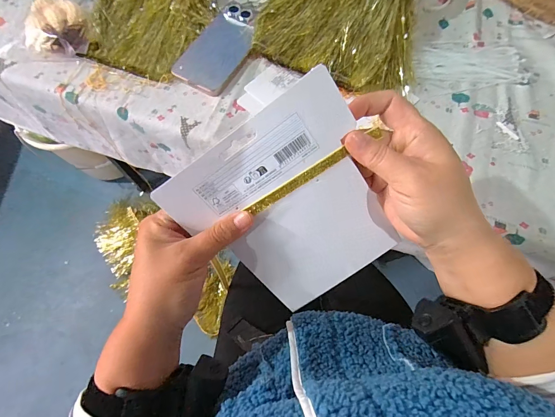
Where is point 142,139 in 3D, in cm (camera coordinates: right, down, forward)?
(-19.6, -10.0, 45.6)

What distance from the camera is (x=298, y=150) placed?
23.8 centimetres

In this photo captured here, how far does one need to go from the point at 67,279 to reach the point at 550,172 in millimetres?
1330

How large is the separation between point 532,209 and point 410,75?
0.219 meters

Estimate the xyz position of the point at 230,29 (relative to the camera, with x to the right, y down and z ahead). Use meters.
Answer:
(-0.066, -0.253, 0.445)

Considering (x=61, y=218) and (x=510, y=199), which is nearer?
(x=510, y=199)

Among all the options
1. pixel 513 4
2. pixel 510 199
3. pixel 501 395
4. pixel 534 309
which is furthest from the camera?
pixel 513 4

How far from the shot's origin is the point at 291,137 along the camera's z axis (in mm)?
233

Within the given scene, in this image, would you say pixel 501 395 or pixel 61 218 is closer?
pixel 501 395

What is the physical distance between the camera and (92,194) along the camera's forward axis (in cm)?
119.6

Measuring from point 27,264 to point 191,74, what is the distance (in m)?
1.091

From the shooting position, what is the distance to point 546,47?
44.7 centimetres

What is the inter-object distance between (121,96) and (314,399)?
410 mm

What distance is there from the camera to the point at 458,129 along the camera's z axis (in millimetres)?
393

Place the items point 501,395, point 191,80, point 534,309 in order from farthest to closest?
point 191,80, point 534,309, point 501,395

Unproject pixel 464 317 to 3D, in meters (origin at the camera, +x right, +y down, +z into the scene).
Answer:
(0.152, 0.089, 0.255)

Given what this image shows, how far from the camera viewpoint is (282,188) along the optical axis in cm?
25.1

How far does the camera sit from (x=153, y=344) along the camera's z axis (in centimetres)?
24.4

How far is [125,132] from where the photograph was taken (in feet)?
1.462

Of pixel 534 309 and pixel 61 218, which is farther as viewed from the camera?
pixel 61 218

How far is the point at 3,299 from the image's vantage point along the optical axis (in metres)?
1.070

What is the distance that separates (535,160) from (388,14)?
252 millimetres

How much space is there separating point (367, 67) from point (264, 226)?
25.5cm
